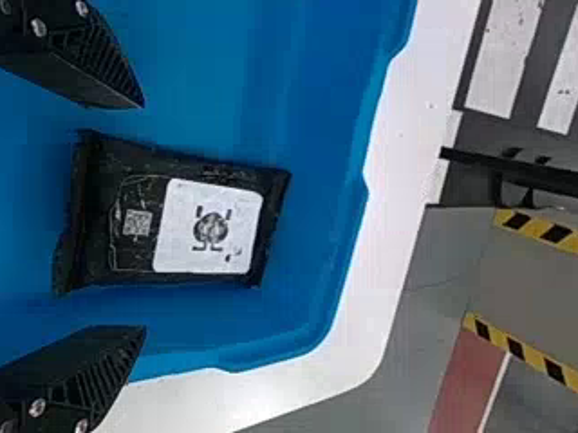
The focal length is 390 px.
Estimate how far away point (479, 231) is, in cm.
207.9
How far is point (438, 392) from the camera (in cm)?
240.3
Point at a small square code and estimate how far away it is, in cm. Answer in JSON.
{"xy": [138, 222], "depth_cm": 21.7}
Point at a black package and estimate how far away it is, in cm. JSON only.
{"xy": [94, 208], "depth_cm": 20.7}
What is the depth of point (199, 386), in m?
0.323
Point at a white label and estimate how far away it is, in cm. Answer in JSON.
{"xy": [168, 224], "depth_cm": 22.7}
